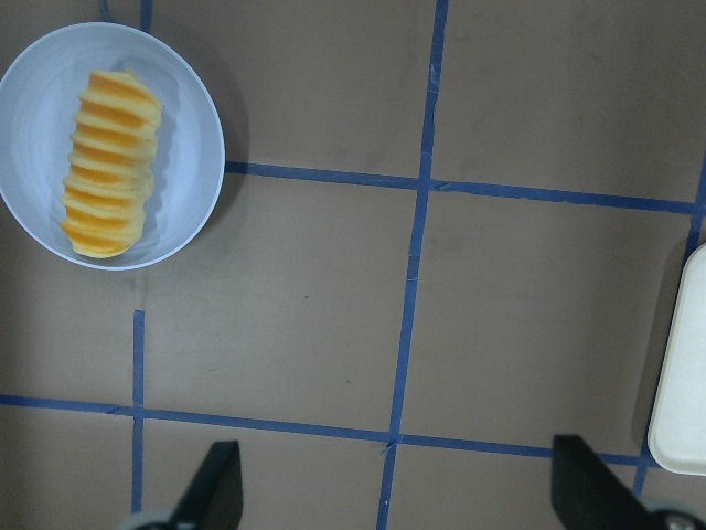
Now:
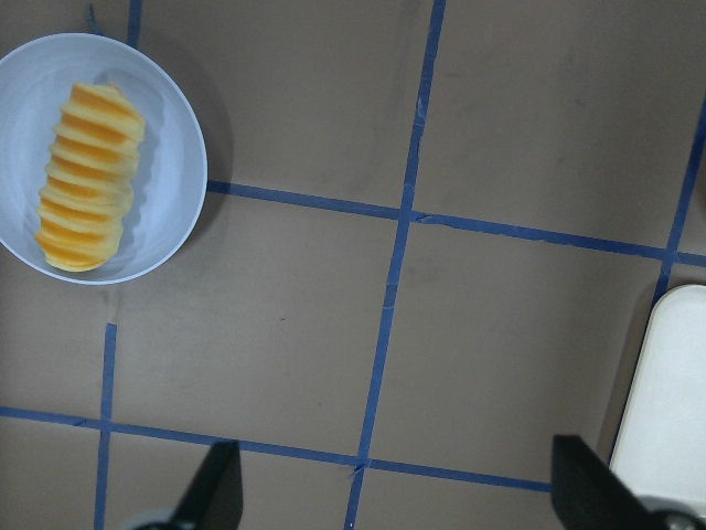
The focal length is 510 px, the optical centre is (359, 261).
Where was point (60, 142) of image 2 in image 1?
[80, 130]
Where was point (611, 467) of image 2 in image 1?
[649, 434]
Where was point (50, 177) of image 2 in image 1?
[72, 165]
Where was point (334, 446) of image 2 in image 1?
[365, 423]
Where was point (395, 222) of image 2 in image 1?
[414, 192]
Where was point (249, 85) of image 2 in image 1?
[261, 64]
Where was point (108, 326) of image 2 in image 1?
[136, 312]
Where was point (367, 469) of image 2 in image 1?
[399, 445]
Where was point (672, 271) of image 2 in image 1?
[702, 225]
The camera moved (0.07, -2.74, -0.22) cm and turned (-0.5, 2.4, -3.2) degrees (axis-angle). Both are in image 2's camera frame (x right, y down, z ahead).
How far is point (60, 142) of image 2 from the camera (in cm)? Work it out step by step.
Same point in image 1: (80, 130)
Lens distortion: small
With the camera's turn undone = (80, 130) rotated by (0.5, -2.4, 3.2) degrees = (59, 106)
Disparity in y = 106 - 142 = -36 px
Pixels from centre = 106 - 261 = -155 px
Depth = (focal length * move down - pixels from centre * move ahead) / disparity = (510 * (-2.74) - (-155) * (-0.22)) / (-36) = (-1397.4 - 34.1) / (-36) = -1431.5 / (-36) = 39.8 cm
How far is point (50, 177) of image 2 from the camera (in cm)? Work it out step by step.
Same point in image 1: (72, 165)
Lens distortion: small
With the camera's turn undone = (72, 165) rotated by (0.5, -2.4, 3.2) degrees = (49, 141)
Disparity in y = 141 - 177 = -36 px
Pixels from centre = 141 - 261 = -120 px
Depth = (focal length * move down - pixels from centre * move ahead) / disparity = (510 * (-2.74) - (-120) * (-0.22)) / (-36) = (-1397.4 - 26.4) / (-36) = -1423.8 / (-36) = 39.5 cm
